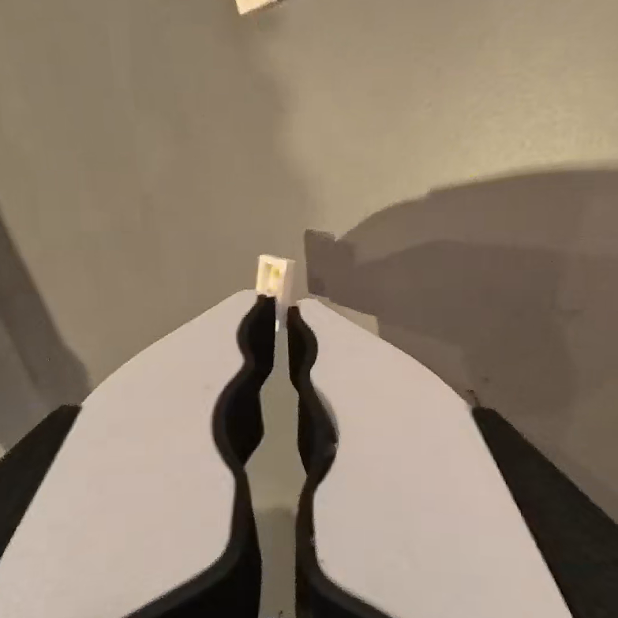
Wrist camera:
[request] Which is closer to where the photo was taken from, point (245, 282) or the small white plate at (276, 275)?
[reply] The small white plate at (276, 275).
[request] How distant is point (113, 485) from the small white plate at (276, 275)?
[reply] Roughly 0.068 m.
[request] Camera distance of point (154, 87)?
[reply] Roughly 0.164 m.
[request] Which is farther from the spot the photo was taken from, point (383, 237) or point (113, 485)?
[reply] Point (383, 237).
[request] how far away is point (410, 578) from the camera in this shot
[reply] Roughly 0.069 m.
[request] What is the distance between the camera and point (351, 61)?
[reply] Roughly 0.129 m.
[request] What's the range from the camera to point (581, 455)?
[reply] Roughly 0.128 m.
